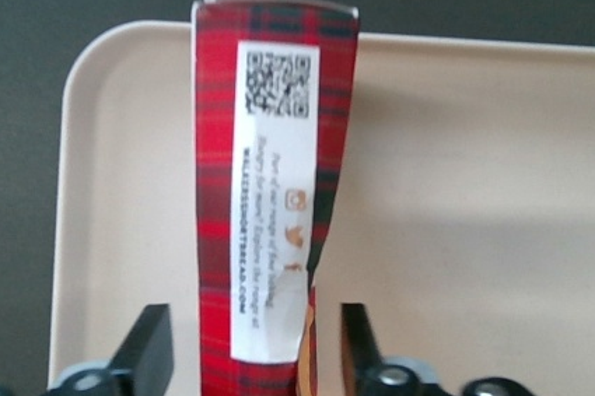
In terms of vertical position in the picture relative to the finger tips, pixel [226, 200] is further up.
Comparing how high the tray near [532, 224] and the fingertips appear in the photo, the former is higher.
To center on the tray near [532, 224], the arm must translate right.
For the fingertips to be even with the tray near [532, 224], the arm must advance 75 millimeters.
